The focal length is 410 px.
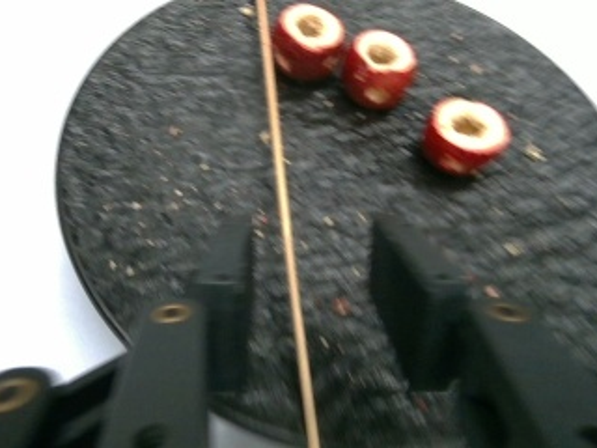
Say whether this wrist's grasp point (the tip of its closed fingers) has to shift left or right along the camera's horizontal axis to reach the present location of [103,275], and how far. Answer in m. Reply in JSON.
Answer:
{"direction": "left", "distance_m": 0.058}

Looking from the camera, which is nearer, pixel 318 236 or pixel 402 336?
pixel 402 336

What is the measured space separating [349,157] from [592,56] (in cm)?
17.3

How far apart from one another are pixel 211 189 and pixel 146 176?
23 millimetres

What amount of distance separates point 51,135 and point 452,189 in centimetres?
16.3

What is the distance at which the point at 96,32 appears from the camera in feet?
0.623

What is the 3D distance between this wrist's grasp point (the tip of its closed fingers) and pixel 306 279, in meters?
0.023

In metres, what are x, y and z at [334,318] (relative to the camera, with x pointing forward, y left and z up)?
(0.126, -0.011, -0.029)

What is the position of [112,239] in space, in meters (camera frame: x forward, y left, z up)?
(0.119, 0.057, -0.005)

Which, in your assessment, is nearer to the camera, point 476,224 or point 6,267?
point 6,267

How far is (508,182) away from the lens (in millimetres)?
164

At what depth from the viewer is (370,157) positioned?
163 millimetres

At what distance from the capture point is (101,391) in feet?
0.208

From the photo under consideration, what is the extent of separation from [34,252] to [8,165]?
0.042 m

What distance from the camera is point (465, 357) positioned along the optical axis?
7.2cm

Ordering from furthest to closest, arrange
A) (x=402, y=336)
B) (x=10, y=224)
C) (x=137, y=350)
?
(x=10, y=224) → (x=402, y=336) → (x=137, y=350)

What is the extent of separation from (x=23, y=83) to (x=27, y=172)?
0.050 m

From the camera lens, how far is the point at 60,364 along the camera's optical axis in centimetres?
11.9

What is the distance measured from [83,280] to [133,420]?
7.5 centimetres

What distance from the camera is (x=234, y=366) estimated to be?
0.245ft

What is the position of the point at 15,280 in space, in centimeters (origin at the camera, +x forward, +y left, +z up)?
(12.9, 9.5, -1.9)

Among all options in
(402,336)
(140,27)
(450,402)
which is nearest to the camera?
(402,336)

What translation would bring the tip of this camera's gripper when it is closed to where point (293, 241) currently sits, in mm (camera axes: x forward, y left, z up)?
(27, 4, 0)

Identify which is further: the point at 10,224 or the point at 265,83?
the point at 265,83

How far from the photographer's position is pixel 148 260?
0.394 ft

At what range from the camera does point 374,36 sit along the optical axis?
0.168m

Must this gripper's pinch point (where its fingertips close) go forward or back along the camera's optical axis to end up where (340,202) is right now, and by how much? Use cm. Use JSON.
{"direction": "forward", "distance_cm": 3.8}
